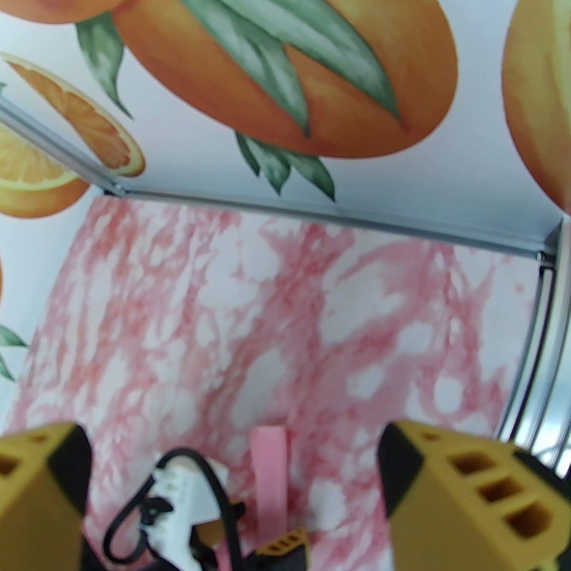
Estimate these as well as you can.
(1) Distance of the cutter at (270, 468) from the gripper fingertips (metres)?
Solution: 0.270m
